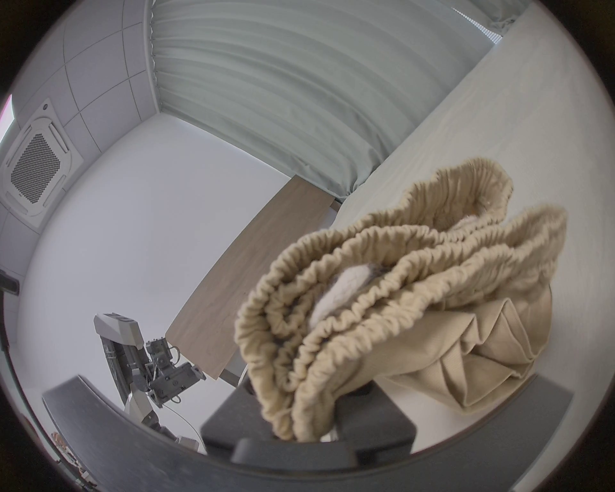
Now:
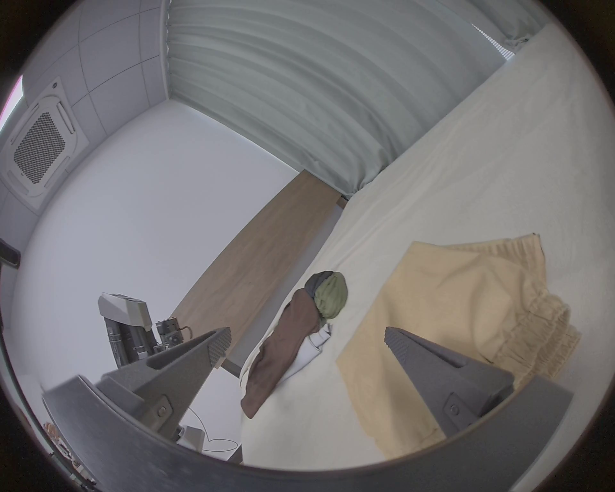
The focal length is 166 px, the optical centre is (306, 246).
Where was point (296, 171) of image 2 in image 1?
[287, 177]
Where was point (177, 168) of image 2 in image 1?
[169, 181]
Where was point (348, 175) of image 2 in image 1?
[340, 177]
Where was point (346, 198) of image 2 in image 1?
[340, 201]
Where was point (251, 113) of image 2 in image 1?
[239, 122]
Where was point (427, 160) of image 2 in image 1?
[415, 158]
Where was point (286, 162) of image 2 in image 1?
[277, 168]
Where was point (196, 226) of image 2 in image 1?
[190, 239]
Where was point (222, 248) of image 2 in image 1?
[215, 259]
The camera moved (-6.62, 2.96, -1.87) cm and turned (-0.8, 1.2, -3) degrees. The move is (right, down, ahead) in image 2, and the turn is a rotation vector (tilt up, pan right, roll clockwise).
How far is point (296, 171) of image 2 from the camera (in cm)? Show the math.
Match in image 1: (287, 177)
Lens distortion: small
Without the rotation = (287, 177) rotated by (0.8, -1.2, 3) degrees = (287, 173)
Disparity in x = 287 - 296 = -9 px, too small to triangulate
Estimated depth ≈ 136.6 cm
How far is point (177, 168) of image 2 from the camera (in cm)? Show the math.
Match in image 1: (169, 181)
Lens distortion: too large to triangulate
Estimated depth ≈ 104.5 cm
